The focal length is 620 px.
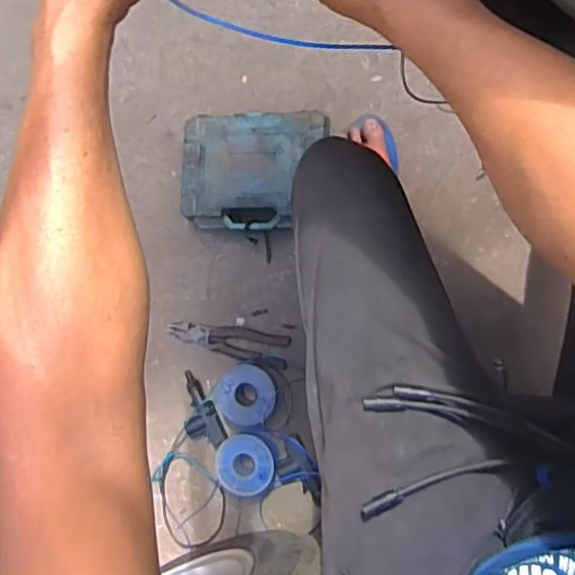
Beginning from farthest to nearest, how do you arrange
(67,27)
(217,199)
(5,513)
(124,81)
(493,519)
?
(124,81) > (217,199) > (493,519) > (67,27) > (5,513)

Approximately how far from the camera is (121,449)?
0.316 meters

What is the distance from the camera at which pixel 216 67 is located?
106.8cm

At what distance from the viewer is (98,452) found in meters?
0.305

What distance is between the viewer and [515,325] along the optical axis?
937 millimetres

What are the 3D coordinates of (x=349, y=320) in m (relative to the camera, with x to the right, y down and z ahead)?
(0.050, 0.026, 0.499)

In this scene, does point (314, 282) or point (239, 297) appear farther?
point (239, 297)

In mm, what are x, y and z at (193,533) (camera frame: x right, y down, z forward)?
(-162, 423, 1060)

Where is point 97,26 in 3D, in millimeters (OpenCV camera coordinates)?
(-102, -141, 332)

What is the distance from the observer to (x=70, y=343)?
30.5cm

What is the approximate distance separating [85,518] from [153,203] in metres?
0.857

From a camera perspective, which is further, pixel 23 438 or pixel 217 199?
pixel 217 199

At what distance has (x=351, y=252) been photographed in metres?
0.498

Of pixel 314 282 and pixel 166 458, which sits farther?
pixel 166 458

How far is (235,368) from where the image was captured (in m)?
1.026

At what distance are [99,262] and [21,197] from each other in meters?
0.052

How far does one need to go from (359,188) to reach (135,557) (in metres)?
0.341

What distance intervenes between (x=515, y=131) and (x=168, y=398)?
2.850 ft

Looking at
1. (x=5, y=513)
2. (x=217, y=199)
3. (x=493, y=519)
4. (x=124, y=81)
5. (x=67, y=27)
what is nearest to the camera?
(x=5, y=513)

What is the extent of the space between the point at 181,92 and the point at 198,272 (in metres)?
0.317

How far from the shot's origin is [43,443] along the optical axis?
29.5cm

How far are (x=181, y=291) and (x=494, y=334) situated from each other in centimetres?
52.2

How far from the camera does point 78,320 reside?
309 millimetres
